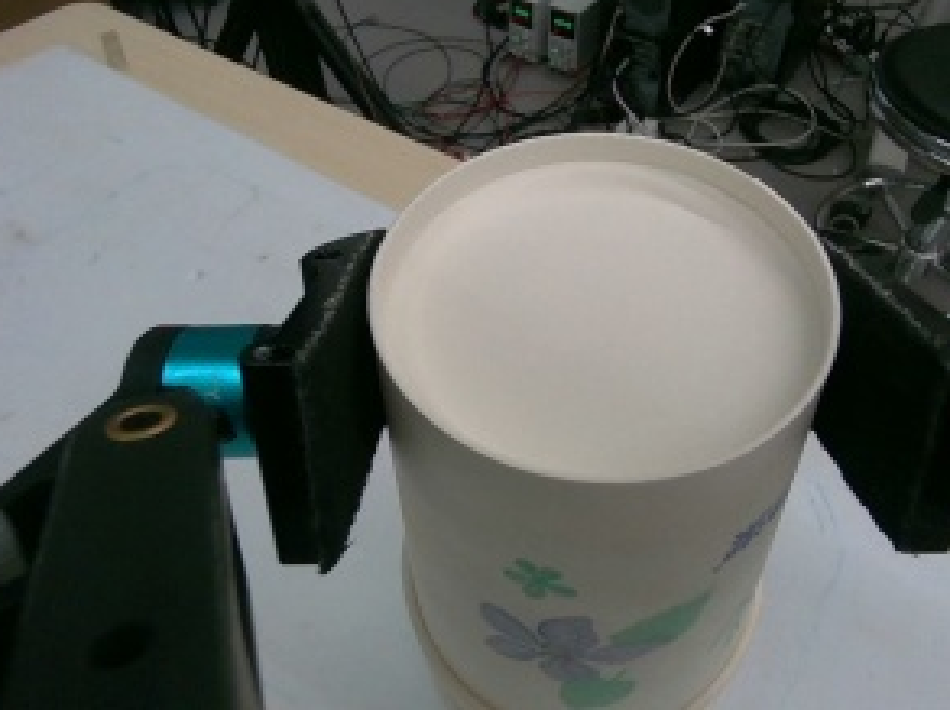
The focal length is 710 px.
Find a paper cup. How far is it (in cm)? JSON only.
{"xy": [604, 309], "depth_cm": 9.0}
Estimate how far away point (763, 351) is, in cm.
8.5
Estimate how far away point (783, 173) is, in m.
1.47
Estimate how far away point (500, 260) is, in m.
0.09
